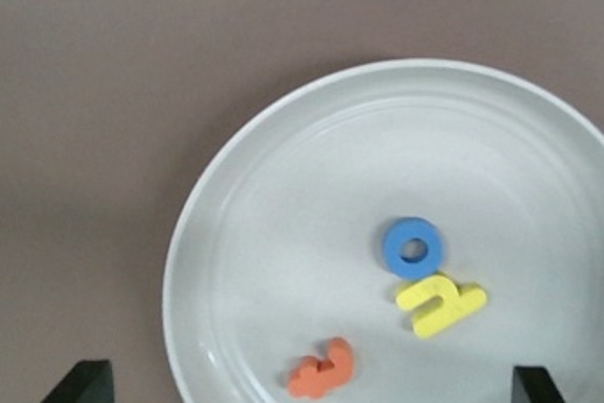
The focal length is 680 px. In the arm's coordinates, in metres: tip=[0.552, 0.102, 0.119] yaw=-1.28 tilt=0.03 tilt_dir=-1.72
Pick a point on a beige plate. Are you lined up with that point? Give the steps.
Beige plate: pixel (342, 281)
Spot straight below the gripper: (326, 243)
Offset right in the picture ≈ 0.007 m
Offset up in the picture ≈ -0.017 m
Picture right, in the arm's axes = (cos(yaw), sin(yaw)) = (cos(-1.28), sin(-1.28)) = (0.287, -0.958)
Picture up, in the arm's axes = (-sin(yaw), cos(yaw)) = (0.958, 0.287)
Move = offset right · picture right + offset up · picture up = 0.007 · (0.287, -0.958) + (-0.017) · (0.958, 0.287) = (-0.014, -0.012) m
New position = tip + move = (0.552, 0.102) + (-0.014, -0.012) = (0.538, 0.090) m
Length of the move = √((-0.014)² + (-0.012)²) = 0.018 m
Lined up (within 0.02 m)? 0.018 < 0.02, so yes
